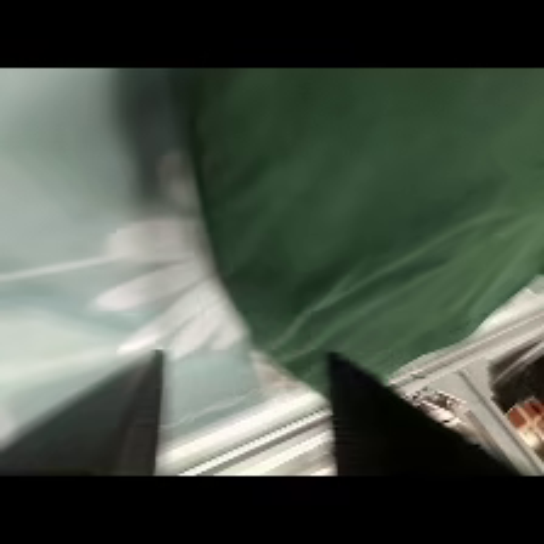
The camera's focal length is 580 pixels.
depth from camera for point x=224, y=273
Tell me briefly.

The distance from the camera to point x=224, y=273 is 17.6 cm.

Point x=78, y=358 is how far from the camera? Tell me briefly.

The image puts point x=78, y=358 at a depth of 17.0 cm.

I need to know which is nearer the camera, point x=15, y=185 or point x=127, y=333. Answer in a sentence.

When point x=15, y=185 and point x=127, y=333 are compared by distance to the camera, the closer is point x=15, y=185.

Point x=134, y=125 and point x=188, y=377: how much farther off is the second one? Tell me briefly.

The extra depth of point x=188, y=377 over point x=134, y=125 is 11.2 cm.

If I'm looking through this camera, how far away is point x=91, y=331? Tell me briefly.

The scene depth at point x=91, y=331 is 16.2 cm.

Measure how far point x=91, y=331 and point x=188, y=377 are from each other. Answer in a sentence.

Measured in 3D, the distance from point x=91, y=331 to point x=188, y=377 is 6.9 cm.

